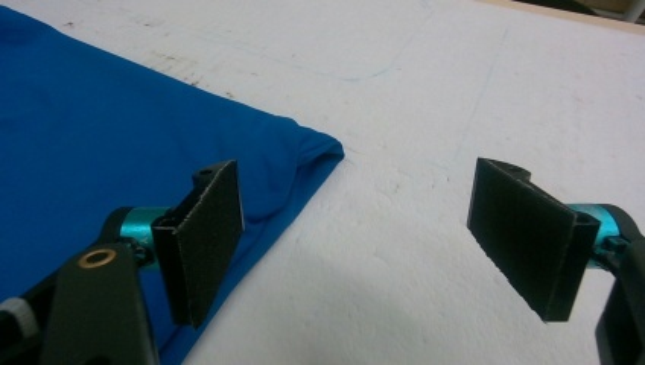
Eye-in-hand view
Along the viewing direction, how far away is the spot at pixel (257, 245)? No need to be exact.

6 inches

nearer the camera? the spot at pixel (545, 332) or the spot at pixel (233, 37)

The spot at pixel (545, 332)

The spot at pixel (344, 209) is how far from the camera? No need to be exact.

7 inches

